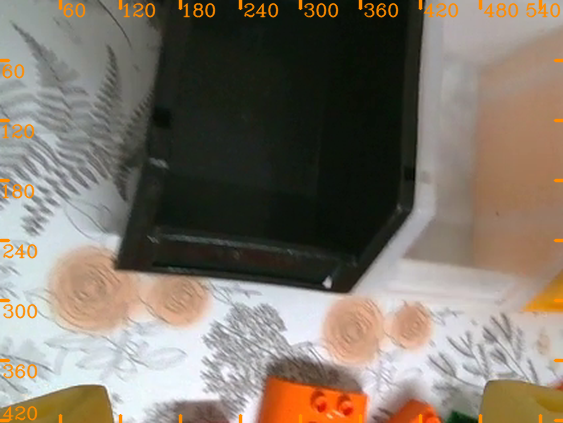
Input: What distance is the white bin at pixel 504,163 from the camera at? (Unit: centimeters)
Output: 33.4 centimetres
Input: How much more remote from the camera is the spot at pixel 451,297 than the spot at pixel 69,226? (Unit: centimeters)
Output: 4.4 centimetres
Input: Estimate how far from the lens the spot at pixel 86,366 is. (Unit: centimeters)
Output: 24.1 centimetres
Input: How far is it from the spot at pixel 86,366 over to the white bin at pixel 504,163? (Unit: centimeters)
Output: 27.5 centimetres
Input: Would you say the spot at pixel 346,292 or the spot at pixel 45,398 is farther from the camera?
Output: the spot at pixel 346,292
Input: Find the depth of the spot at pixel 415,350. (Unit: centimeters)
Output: 32.0 centimetres
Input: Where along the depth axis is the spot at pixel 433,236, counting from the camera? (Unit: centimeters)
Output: 33.3 centimetres
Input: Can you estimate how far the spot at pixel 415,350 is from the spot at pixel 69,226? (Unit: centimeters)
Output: 21.4 centimetres
